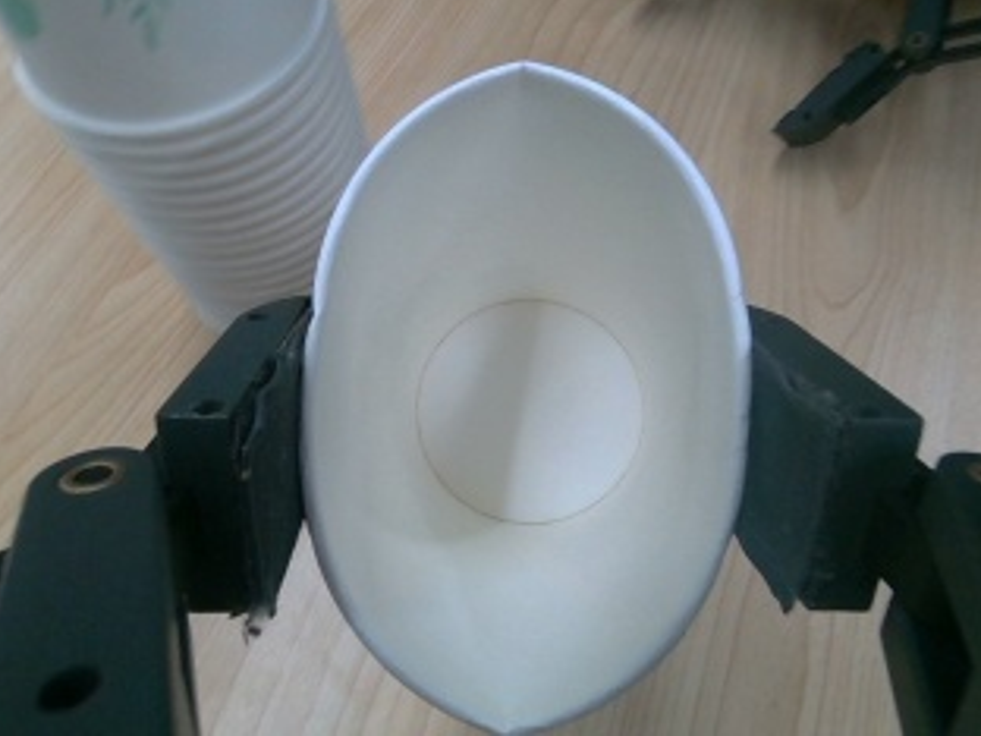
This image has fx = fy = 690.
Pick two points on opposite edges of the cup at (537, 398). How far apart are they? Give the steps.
Real size ~ 5.7 cm
Edges: (307, 389), (744, 407)
Size in the image = sqrt((744 - 307)**2 + (407 - 389)**2) = 437 px
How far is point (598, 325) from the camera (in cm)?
11.7
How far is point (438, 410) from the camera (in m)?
0.122
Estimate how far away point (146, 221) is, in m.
0.172
